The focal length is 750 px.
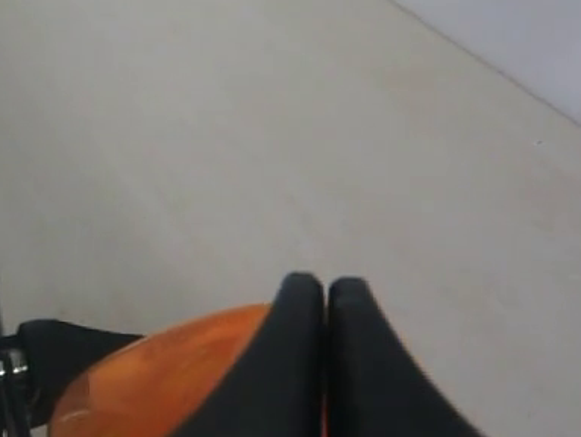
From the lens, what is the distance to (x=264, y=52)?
2.244 feet

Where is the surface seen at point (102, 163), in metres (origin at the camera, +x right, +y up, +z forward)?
(-0.143, 0.043, 0.579)

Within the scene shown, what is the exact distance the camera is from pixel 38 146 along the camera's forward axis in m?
0.60

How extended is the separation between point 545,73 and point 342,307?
528 millimetres

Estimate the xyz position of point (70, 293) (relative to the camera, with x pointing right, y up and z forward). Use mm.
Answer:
(-139, -47, 496)

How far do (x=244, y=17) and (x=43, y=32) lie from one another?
7.50 inches

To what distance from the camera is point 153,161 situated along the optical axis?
0.58m

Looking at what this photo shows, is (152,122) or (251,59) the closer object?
(152,122)

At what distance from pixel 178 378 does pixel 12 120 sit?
0.47m

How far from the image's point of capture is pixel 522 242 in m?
0.52

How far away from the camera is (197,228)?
0.53 metres

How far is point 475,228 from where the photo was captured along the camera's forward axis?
533 mm

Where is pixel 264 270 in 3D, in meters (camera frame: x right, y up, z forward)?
(-0.017, -0.034, 0.507)

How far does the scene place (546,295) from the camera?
49.3cm

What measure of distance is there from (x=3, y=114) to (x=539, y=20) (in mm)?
438

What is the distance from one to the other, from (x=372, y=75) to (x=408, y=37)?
0.238 feet

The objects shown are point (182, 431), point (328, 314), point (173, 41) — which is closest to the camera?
point (182, 431)

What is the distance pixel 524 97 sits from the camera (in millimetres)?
628

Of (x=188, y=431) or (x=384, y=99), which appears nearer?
(x=188, y=431)

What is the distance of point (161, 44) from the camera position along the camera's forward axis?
694 mm

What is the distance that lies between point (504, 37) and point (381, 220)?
0.637 ft

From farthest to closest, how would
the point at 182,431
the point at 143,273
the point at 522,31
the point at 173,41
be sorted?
the point at 173,41, the point at 522,31, the point at 143,273, the point at 182,431

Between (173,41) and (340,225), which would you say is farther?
(173,41)
